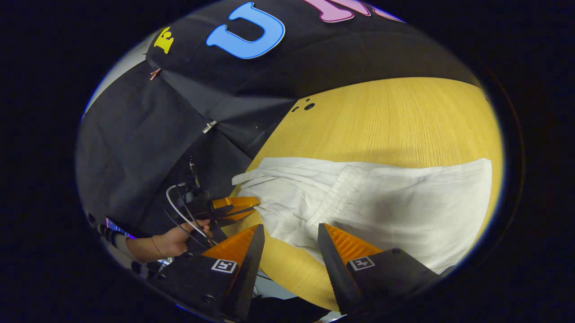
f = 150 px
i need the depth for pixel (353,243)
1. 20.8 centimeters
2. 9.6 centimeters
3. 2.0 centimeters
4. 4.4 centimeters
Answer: 2.
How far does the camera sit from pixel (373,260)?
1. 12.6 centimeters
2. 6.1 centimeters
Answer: 2.
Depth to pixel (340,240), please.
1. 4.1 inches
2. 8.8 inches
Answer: 1.
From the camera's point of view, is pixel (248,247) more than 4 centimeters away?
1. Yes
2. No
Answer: 1.
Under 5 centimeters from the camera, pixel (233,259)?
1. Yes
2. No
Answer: 2.
